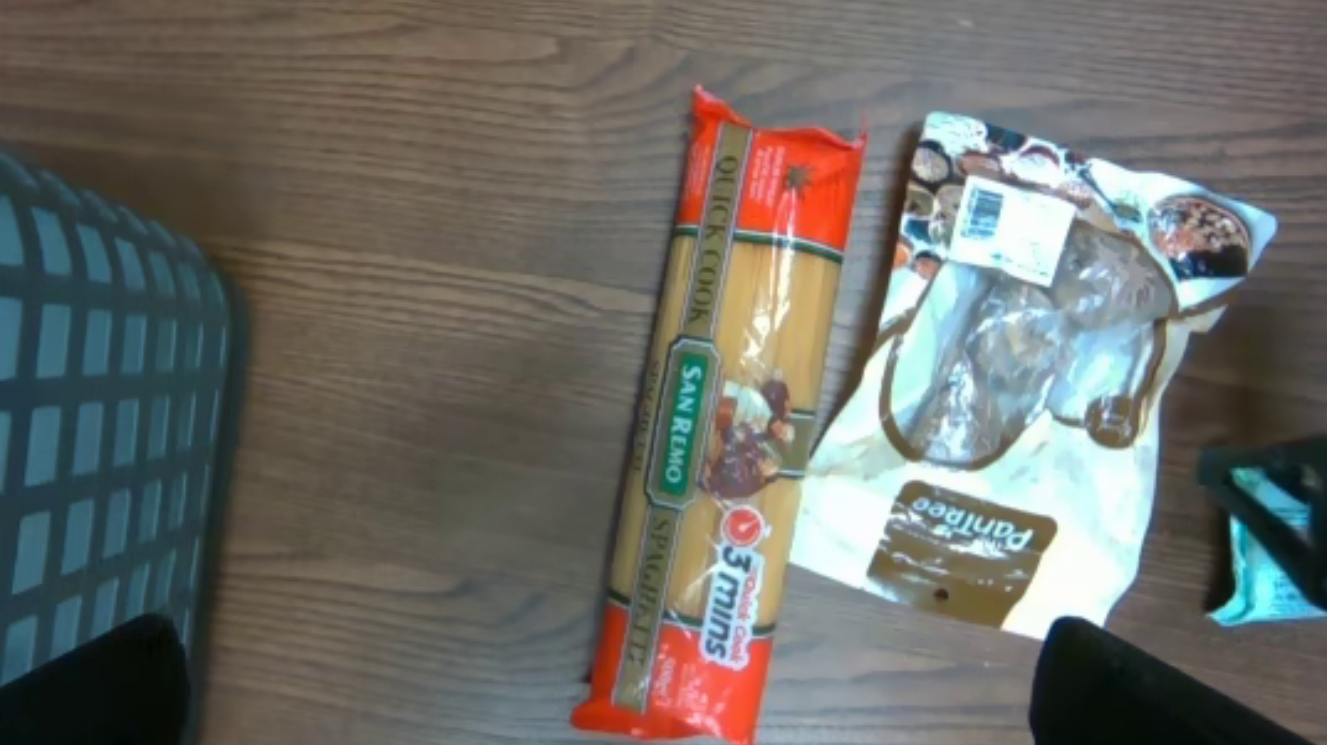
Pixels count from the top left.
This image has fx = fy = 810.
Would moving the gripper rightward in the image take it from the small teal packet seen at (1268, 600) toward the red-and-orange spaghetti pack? no
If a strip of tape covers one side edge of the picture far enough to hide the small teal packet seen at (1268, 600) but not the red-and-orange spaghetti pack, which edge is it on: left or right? right
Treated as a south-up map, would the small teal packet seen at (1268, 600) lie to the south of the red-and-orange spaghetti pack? no
